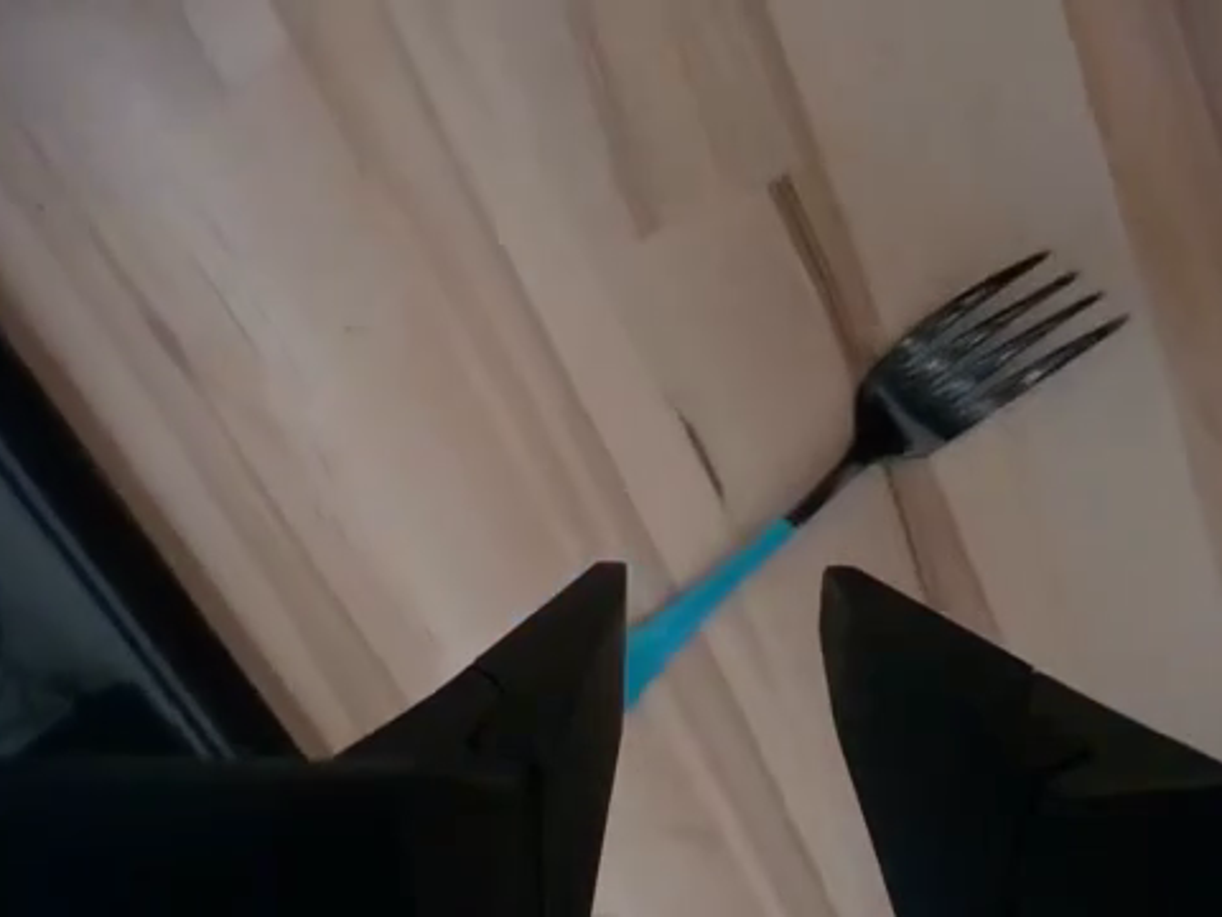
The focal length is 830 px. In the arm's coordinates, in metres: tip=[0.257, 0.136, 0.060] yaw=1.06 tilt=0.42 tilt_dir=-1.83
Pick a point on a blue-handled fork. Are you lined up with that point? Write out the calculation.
Blue-handled fork: pixel (940, 383)
Where the gripper would land: (854, 422)
Gap right in the picture ≈ 0.015 m
Gap up in the picture ≈ 0.011 m
Picture right, in the arm's axes = (cos(yaw), sin(yaw)) = (cos(1.06), sin(1.06)) = (0.489, 0.872)
Picture up, in the arm's axes = (-sin(yaw), cos(yaw)) = (-0.872, 0.489)
Move = gap right × picture right + gap up × picture up = 0.015 × (0.489, 0.872) + 0.011 × (-0.872, 0.489) = (-0.002, 0.018) m
Target = tip + move = (0.257, 0.136) + (-0.002, 0.018) = (0.255, 0.154) m
Length of the move = √((-0.002)² + 0.018²) = 0.018 m
Lined up (within 0.02 m)? 0.018 < 0.02, so yes
